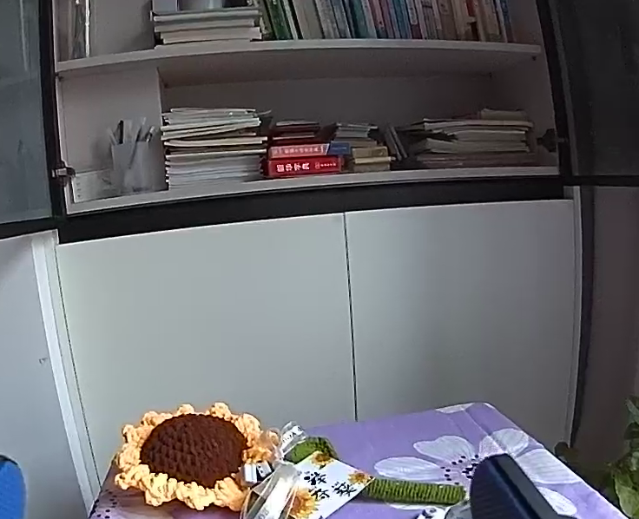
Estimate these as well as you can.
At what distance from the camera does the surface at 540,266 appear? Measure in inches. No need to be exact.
Its depth is about 41 inches.
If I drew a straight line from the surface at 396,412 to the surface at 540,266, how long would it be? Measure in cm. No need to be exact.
Approximately 43 centimetres.
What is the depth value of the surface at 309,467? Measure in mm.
About 585 millimetres from the camera.
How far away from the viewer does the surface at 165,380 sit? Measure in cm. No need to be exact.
92 centimetres, roughly.
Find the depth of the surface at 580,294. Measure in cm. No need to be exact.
Roughly 108 centimetres.
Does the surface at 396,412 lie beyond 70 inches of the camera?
No
